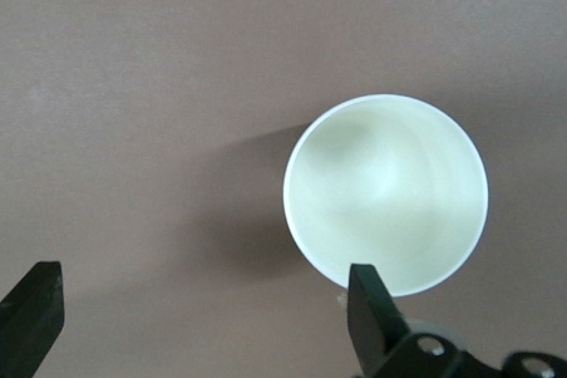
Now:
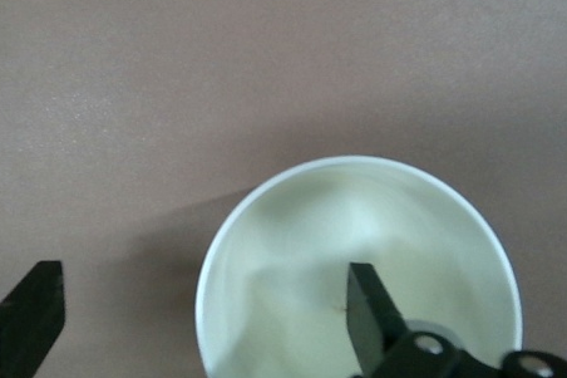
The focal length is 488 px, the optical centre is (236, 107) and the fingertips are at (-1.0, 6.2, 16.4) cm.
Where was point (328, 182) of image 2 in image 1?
[361, 125]
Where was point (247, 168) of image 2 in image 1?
[300, 110]
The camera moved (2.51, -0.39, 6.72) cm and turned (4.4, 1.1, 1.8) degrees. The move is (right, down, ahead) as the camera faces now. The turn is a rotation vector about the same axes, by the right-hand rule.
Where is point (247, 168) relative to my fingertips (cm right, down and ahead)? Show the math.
In image 1: (300, 110)
Lens distortion: small
Without the rotation = (300, 110) rotated by (-4.4, -1.1, -1.8) degrees = (291, 146)
Parallax in x = 291 − 247 = 44 px
Pixels from centre = 291 − 236 = 55 px
Depth = (focal length × move right − pixels from centre × move ahead) ÷ parallax = (488 × 2.51 − 55 × 6.72) ÷ 44 = (1224.88 − 369.6) ÷ 44 = 855.28 ÷ 44 = 19.4 cm
Right of the camera = (x − centre x) × depth ÷ focal length = (247 − 236) × 19.4 ÷ 488 = 0.4 cm
Down from the camera = (y − centre y) × depth ÷ focal length = (168 − 107) × 19.4 ÷ 488 = 2.4 cm
Offset = (right, down, depth) − fingertips = (0.4, 2.4, 19.4) − (-1.0, 6.2, 16.4) = (1.4, -3.8, 3.0) cm
Would closing now pinch that exact spot? no
